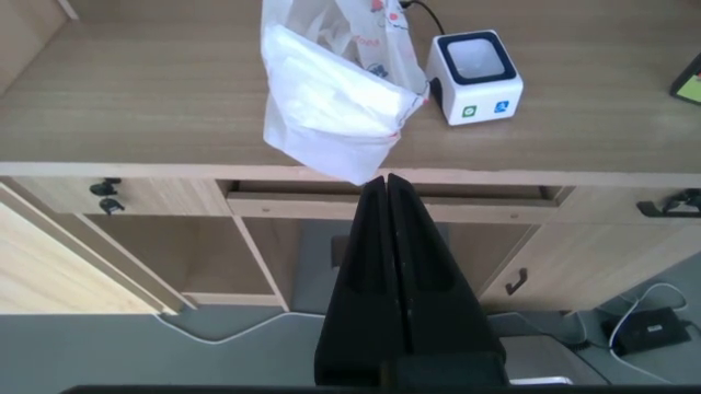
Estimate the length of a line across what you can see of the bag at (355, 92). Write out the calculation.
Real size ≈ 17.0 cm
Endpoints: (269, 92), (427, 92)
Size in pixels = 427 − 269 = 158 px
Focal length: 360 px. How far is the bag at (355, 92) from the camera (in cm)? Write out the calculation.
Distance = focal length × real size / size in pixels = 360 × 17.0 / 158 = 38.7 cm
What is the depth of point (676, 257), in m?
0.670
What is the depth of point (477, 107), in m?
0.473
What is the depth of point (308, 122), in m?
0.366
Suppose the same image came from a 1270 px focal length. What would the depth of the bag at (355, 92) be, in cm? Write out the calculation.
Distance = focal length × real size / size in pixels = 1270 × 17.0 / 158 = 136.6 cm
